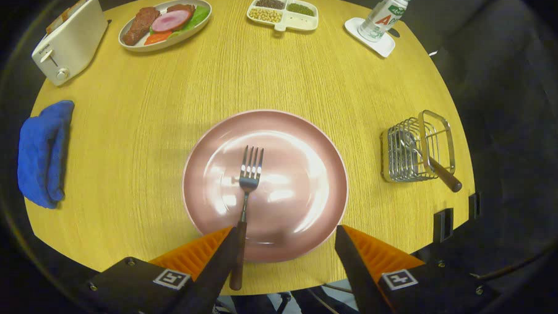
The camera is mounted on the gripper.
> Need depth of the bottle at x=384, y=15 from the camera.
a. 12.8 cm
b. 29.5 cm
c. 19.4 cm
b
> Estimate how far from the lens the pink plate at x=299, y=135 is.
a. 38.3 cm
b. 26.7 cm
b
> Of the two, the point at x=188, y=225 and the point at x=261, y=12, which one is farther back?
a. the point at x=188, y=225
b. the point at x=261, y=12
b
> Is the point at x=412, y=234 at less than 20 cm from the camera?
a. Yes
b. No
b
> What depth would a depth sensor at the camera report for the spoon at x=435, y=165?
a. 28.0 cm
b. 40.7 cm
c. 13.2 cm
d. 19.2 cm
d
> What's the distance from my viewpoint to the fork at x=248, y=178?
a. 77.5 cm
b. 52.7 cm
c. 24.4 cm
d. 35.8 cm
c
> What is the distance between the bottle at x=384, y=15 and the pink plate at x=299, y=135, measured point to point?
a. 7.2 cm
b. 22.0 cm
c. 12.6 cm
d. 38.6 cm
d
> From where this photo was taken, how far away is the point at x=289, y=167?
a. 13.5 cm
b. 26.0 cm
b
